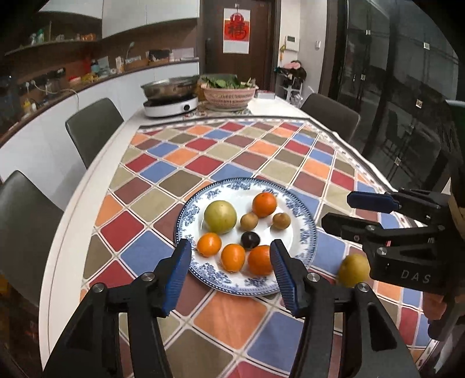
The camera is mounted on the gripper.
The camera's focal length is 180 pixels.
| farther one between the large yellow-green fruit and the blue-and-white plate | the blue-and-white plate |
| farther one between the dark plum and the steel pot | the steel pot |
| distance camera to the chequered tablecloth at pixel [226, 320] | 17.8 cm |
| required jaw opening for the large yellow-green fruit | 4.5 cm |
